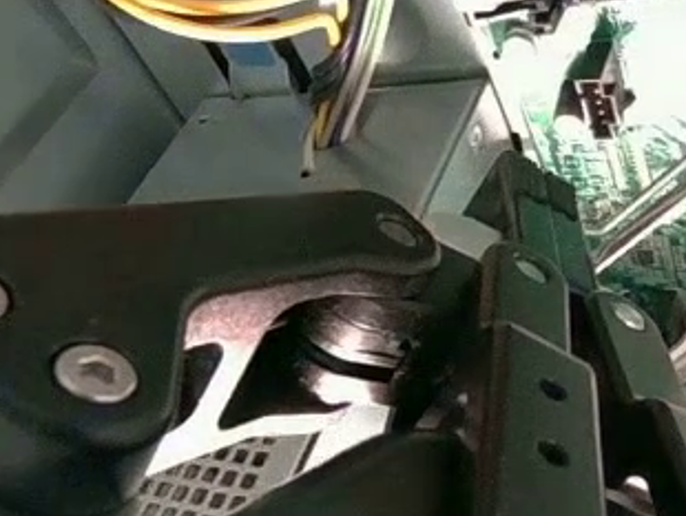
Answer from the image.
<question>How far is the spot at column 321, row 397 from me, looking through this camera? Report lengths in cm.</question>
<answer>approx. 11.4 centimeters</answer>
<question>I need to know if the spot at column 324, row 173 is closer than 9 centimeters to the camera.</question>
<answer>no</answer>
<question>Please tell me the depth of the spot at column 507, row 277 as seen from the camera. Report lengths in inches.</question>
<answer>approx. 4.7 inches</answer>
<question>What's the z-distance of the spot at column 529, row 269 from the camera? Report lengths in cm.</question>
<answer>approx. 12.6 centimeters</answer>
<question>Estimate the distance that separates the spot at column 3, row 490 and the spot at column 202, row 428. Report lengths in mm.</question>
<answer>approx. 26 millimeters</answer>
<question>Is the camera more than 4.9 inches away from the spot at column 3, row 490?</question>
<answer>no</answer>
